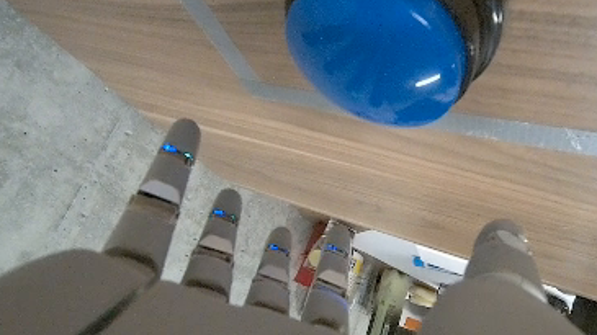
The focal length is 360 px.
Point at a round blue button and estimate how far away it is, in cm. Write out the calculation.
Position in the image: (373, 40)
Edge pixels: (293, 2), (460, 85)
Span in pixels = sqrt((460 - 293)^2 + (85 - 2)^2) = 186 px
True span ≈ 6.5 cm
Distance = focal length * true span / span in pixels = 360 * 6.5 / 186 = 12.6 cm
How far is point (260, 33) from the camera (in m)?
0.205
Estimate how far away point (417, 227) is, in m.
0.392
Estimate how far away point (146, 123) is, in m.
0.439
